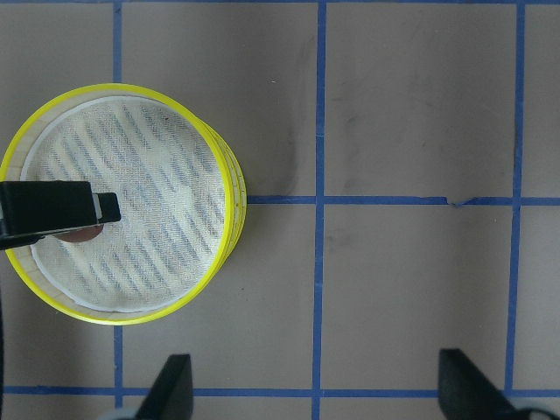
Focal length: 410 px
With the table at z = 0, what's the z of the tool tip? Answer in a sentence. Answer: The tool tip's height over the table is 13.0 inches.
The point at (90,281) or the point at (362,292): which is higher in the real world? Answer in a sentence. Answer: The one that's higher is the point at (90,281).
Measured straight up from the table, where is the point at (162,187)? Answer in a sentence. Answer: The point at (162,187) is 3.3 inches above the table.
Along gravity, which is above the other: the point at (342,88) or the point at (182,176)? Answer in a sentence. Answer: Of the point at (342,88) and the point at (182,176), the point at (182,176) is higher.
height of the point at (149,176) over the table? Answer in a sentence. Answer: The point at (149,176) is 3.3 inches above the table.
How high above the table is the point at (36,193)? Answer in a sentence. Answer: Relative to the table, the height of the point at (36,193) is 9.4 inches.
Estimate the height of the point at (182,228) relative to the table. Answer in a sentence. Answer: Measured up from the table, the point at (182,228) is at 3.4 inches.
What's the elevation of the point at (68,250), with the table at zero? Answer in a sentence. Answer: The point at (68,250) is 3.4 inches above the table.
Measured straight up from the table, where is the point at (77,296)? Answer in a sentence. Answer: Measured up from the table, the point at (77,296) is at 3.7 inches.
